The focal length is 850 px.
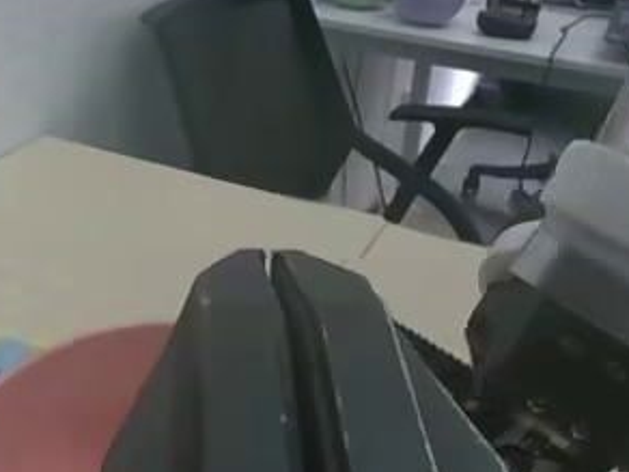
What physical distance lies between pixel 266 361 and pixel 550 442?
146 mm

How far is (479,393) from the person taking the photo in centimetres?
20.8

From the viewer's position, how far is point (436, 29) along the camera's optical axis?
1272 mm

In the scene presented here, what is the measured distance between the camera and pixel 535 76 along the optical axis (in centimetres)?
117.2

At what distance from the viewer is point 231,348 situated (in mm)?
72

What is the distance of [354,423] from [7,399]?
0.202m

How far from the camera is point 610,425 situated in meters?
0.190

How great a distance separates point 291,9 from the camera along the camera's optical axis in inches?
42.87

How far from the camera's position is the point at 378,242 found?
0.740 m

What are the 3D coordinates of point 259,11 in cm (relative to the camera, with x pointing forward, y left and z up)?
(103.5, 6.9, 27.5)

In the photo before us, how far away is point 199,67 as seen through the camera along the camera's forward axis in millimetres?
945

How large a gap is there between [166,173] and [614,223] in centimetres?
69.0

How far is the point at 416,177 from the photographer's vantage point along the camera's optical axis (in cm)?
122.6

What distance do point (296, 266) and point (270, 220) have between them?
68.1 centimetres

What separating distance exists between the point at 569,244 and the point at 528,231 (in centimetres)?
2.8

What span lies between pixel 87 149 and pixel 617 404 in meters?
0.744

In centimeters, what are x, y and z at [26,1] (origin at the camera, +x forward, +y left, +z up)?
(78.3, 27.5, 22.6)

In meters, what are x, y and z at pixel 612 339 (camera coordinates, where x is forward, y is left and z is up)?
(0.183, -0.061, -0.021)
